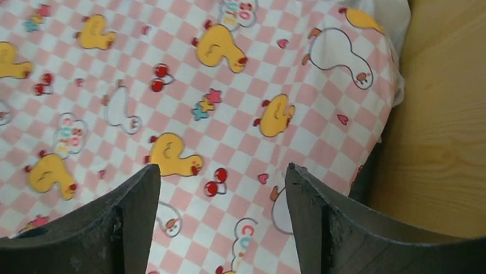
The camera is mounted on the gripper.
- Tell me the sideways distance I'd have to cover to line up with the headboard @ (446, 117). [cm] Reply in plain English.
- It comes to 13.9 centimeters to the right.
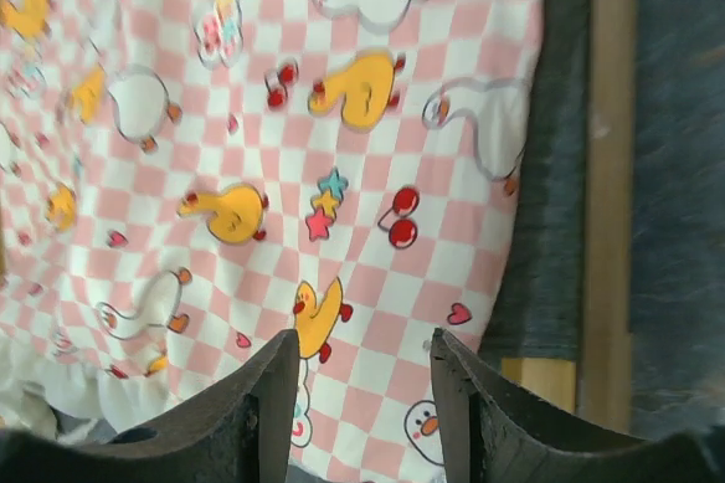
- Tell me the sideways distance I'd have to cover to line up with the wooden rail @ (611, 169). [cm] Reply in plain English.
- It comes to 8.6 centimeters to the right.
